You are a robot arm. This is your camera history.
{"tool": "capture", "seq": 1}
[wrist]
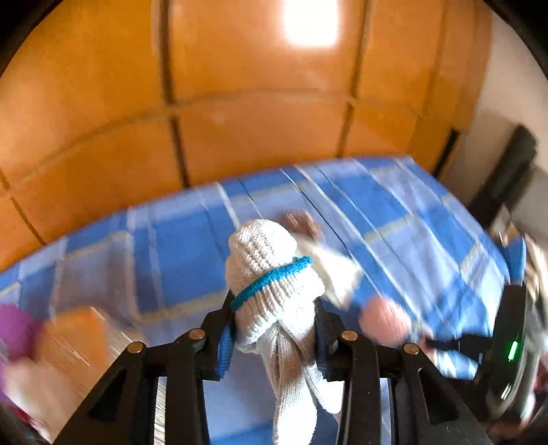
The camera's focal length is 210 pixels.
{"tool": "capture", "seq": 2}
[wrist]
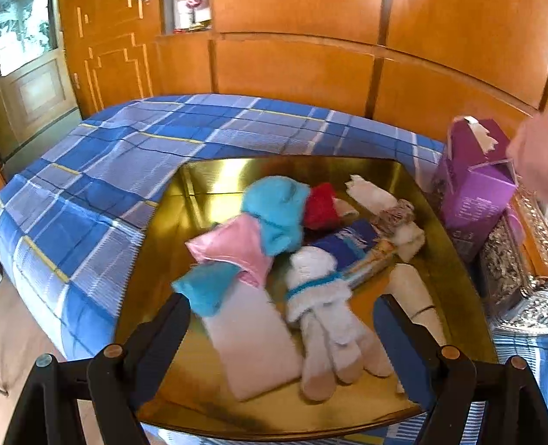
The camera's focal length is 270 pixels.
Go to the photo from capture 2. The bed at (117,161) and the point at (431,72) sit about 0.616 m from each other.
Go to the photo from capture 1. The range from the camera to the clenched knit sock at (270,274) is 0.089 m.
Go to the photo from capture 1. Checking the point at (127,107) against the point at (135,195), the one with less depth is the point at (127,107).
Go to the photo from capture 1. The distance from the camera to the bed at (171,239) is 0.289 m.
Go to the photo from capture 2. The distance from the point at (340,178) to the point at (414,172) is 0.147 m.
